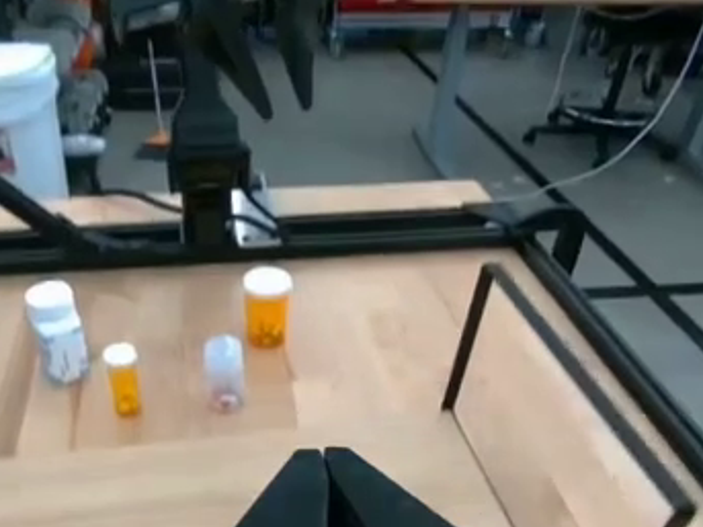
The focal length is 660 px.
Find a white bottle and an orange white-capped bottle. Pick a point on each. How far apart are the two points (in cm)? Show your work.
White bottle: at (50, 298), depth ≈ 56.5 cm
Orange white-capped bottle: at (117, 355), depth ≈ 54.0 cm
Difference across the image ≈ 8.0 cm
Depth difference = 56.5 − 54.0 = 2.5 cm
Total distance = √(difference across the image² + depth difference²) = √(8.0² + 2.5²) = 8.4 cm
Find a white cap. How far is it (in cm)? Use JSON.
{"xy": [267, 281], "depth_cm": 61.6}
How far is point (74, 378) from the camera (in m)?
0.608
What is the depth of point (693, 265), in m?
2.468
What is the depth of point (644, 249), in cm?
255.9
